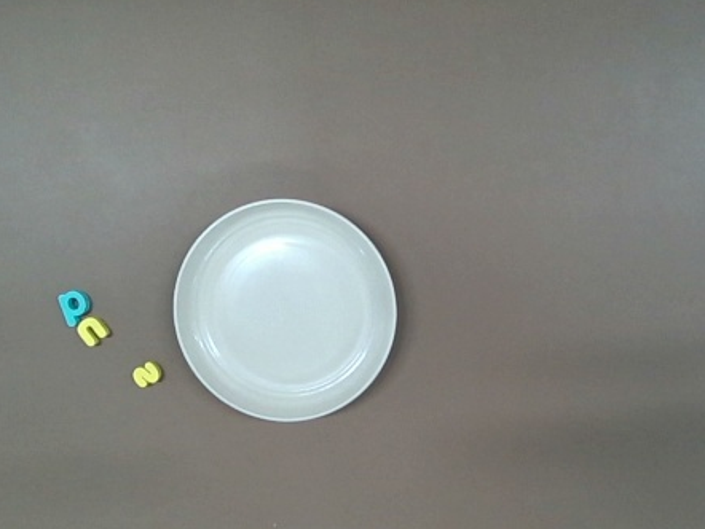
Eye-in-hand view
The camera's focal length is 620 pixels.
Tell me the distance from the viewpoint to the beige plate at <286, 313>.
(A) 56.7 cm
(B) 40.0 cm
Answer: (A) 56.7 cm
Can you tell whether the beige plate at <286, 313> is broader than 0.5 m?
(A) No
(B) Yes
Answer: (A) No
